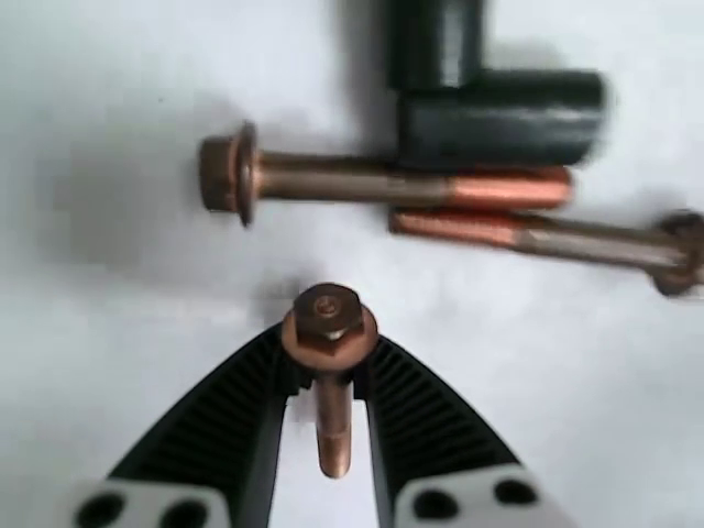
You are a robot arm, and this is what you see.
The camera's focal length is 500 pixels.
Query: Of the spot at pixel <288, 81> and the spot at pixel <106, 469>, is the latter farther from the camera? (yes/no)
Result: Yes.
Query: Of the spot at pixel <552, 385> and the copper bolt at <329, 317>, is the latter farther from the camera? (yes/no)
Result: No.
